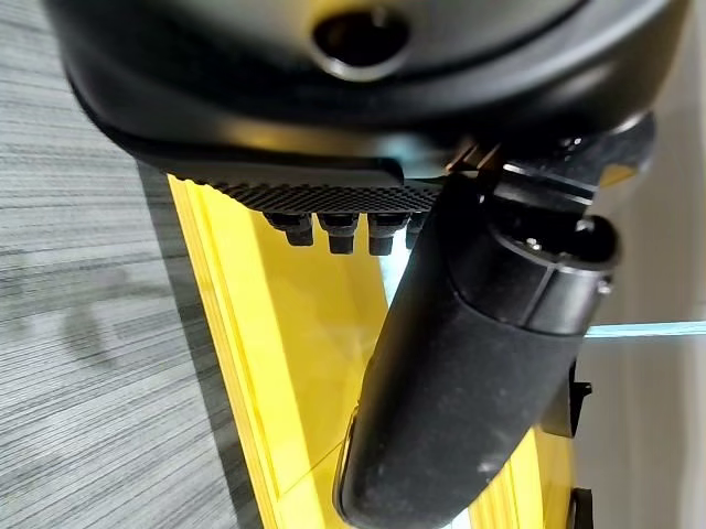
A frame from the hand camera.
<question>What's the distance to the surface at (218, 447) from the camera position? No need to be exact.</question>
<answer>Maybe 25 in.</answer>
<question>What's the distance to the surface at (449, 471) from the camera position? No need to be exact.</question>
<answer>Maybe 3 in.</answer>
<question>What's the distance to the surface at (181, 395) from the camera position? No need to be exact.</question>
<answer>Maybe 23 in.</answer>
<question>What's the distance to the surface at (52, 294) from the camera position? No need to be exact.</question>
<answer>Maybe 18 in.</answer>
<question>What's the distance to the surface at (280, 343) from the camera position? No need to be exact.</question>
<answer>Maybe 22 in.</answer>
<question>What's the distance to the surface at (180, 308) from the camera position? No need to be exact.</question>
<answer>Maybe 24 in.</answer>
